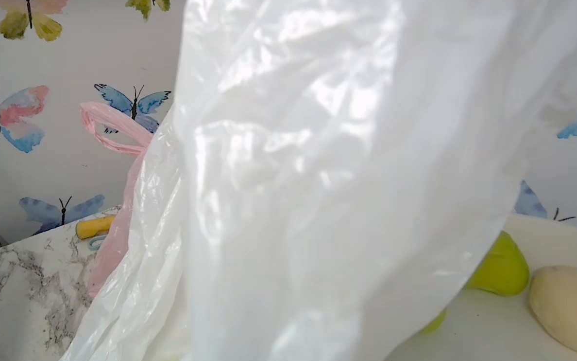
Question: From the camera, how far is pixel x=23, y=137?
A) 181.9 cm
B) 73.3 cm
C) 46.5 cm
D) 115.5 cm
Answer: C)

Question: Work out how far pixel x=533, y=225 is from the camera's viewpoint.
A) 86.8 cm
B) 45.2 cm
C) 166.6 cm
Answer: B)

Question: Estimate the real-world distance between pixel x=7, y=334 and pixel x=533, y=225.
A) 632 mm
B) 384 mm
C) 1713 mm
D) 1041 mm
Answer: A)

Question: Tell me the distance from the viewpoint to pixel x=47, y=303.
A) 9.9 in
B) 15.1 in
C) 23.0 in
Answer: B)

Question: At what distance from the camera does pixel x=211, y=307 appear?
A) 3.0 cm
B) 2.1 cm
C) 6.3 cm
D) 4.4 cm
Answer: C)

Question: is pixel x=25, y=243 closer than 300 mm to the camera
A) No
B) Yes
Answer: A)

